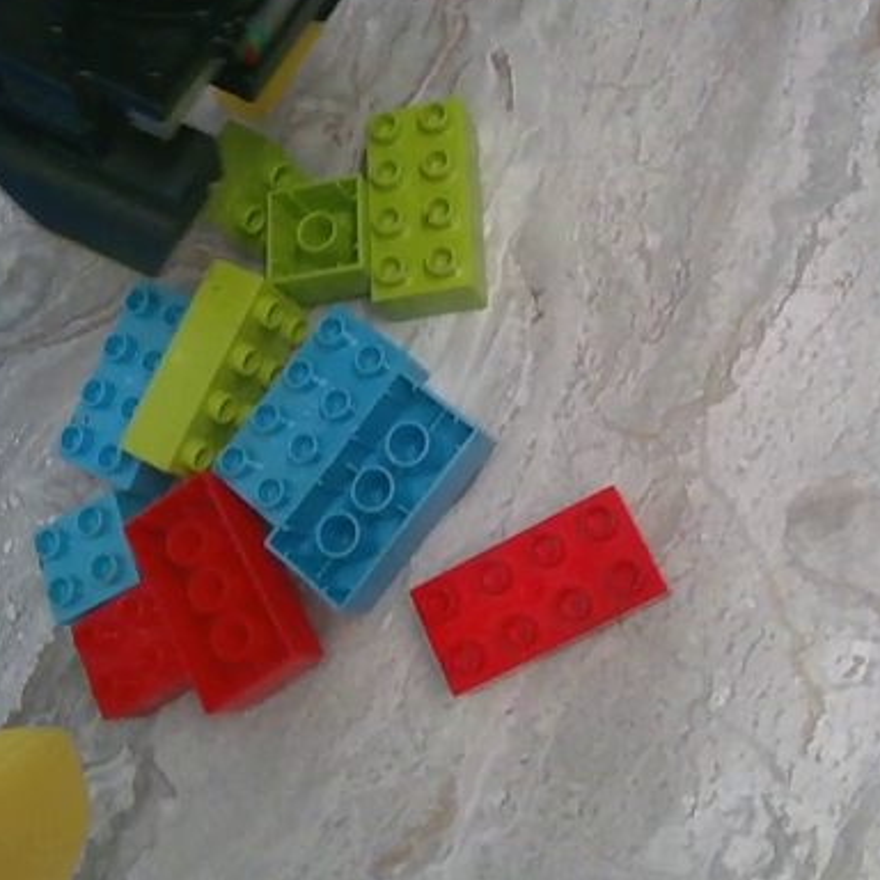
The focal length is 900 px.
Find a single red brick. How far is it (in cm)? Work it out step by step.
Location: (539, 587)
Opposite edges: (432, 643), (643, 537)
Span in the image = √((643 - 432)² + (643 - 537)²) = 236 px
Real span ≈ 6.4 cm
Depth = focal length × real span / span in the image = 900 × 6.4 / 236 = 24.4 cm
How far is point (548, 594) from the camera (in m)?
0.24
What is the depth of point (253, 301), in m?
0.27
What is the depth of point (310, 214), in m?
0.28
